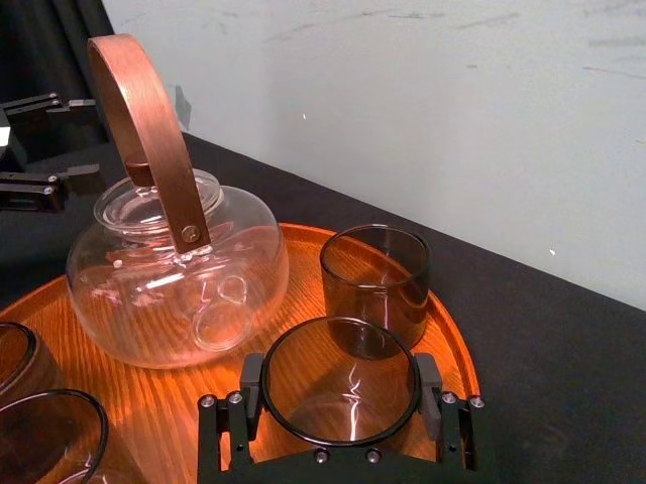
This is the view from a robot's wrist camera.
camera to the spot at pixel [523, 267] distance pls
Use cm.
32.5 centimeters
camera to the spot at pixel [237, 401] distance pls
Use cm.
15.1 centimeters
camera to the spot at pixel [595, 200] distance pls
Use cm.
27.9 centimeters
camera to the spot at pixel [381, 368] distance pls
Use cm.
18.8 centimeters
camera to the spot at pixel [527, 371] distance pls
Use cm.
23.8 centimeters
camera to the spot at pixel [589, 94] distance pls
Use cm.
25.5 centimeters
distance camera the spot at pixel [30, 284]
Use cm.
36.0 centimeters
